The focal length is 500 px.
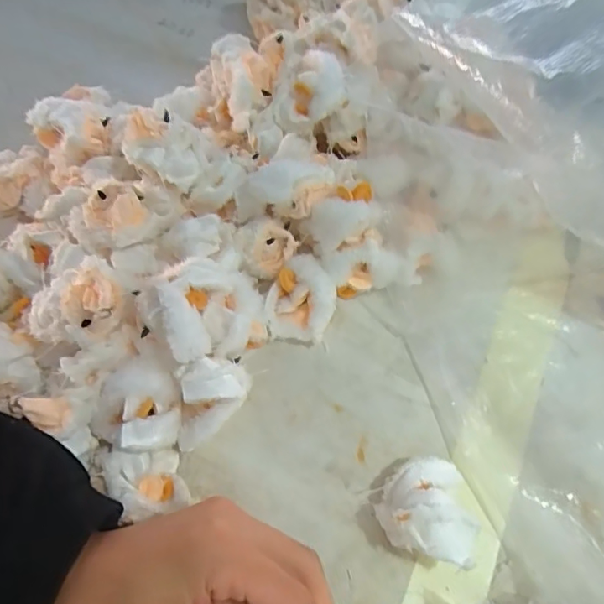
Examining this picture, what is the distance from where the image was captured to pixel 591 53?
0.253m

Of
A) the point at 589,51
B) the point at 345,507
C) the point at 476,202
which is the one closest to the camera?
the point at 589,51

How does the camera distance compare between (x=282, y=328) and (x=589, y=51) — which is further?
(x=282, y=328)

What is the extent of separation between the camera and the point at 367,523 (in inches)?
11.94

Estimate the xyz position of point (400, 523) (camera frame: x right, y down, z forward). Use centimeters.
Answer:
(5.4, 12.1, 27.3)

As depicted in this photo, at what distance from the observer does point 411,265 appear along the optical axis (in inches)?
14.53

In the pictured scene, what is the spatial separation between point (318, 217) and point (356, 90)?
0.354 ft

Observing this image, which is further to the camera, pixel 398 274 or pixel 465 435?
pixel 398 274

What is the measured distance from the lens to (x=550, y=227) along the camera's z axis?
1.408 ft

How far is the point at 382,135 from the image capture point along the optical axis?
1.325 ft

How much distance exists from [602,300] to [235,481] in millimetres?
323

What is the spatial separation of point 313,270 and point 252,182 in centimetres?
7.4

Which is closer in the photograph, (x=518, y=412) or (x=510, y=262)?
(x=518, y=412)

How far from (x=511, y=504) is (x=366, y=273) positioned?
0.182 m

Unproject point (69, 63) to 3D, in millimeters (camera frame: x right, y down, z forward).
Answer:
(-239, -245, 514)

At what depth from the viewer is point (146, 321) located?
0.953 ft

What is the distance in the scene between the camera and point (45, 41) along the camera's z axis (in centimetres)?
52.3

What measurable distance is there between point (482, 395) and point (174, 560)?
0.233m

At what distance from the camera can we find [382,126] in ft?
1.296

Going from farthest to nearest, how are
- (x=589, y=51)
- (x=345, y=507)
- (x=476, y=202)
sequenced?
(x=476, y=202), (x=345, y=507), (x=589, y=51)

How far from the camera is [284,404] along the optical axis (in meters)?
0.338

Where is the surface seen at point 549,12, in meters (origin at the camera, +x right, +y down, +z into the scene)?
(0.139, -0.163, 0.281)
